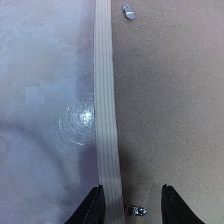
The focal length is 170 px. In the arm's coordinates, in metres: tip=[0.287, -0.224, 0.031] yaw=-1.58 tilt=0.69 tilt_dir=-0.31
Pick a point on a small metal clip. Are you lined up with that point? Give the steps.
Small metal clip: at (137, 211)
Going straight down, the gripper lands at: (126, 187)
Error right in the image ≈ 0.007 m
Error up in the image ≈ -0.020 m
Image right, in the arm's axes = (cos(yaw), sin(yaw)) = (cos(-1.58), sin(-1.58)) = (-0.009, -1.000)
Image up, in the arm's axes = (-sin(yaw), cos(yaw)) = (1.000, -0.009)
Move = error right × image right + error up × image up = 0.007 × (-0.009, -1.000) + (-0.020) × (1.000, -0.009) = (-0.020, -0.007) m
Target = tip + move = (0.287, -0.224) + (-0.020, -0.007) = (0.267, -0.231) m
Length of the move = √((-0.020)² + (-0.007)²) = 0.021 m
Lined up (within 0.02 m)? 0.021 ≥ 0.02, so no
